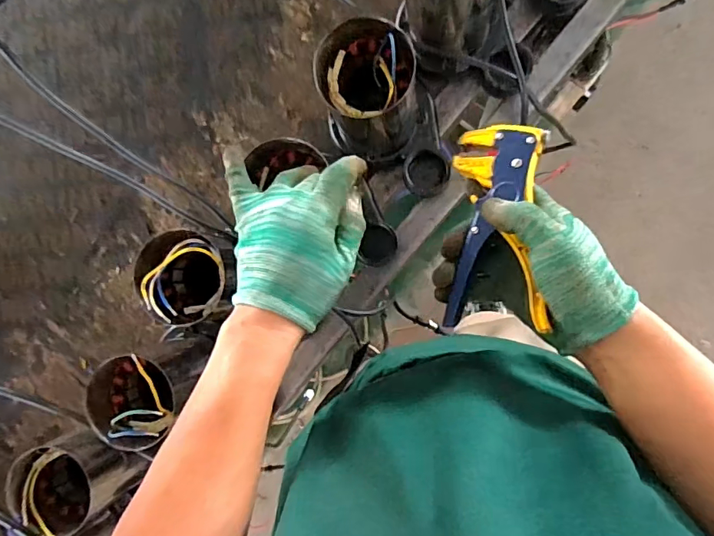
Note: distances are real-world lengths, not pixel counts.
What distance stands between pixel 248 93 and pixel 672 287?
3.663 feet

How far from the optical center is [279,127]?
0.622 meters

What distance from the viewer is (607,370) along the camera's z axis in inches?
13.72

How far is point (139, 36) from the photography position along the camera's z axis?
645 mm

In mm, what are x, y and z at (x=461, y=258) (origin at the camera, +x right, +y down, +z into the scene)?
(85, -8, 397)

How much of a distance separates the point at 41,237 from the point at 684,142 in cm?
142.6

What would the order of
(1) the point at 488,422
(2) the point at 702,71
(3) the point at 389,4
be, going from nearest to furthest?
(1) the point at 488,422 < (3) the point at 389,4 < (2) the point at 702,71

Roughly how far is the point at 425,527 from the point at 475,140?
11.57 inches

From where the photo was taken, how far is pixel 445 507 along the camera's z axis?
0.254 m

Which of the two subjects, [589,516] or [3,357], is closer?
[589,516]

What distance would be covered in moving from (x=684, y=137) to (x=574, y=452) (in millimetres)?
1270

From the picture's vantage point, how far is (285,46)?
0.621 meters

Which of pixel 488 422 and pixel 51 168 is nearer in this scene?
pixel 488 422

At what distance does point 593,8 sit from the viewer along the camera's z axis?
0.574 m

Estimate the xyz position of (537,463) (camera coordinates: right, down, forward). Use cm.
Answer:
(10.4, 11.3, 28.3)

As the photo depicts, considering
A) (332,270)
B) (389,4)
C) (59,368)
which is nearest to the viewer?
(332,270)

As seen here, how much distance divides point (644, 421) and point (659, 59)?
4.060 ft

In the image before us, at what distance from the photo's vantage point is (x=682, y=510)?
1.083 ft

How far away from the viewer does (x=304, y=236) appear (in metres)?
0.366

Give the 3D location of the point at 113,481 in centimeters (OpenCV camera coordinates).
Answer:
(-24.7, 21.7, 49.5)

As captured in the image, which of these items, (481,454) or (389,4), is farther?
(389,4)

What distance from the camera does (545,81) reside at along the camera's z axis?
0.579 meters

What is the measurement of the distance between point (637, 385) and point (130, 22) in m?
0.709
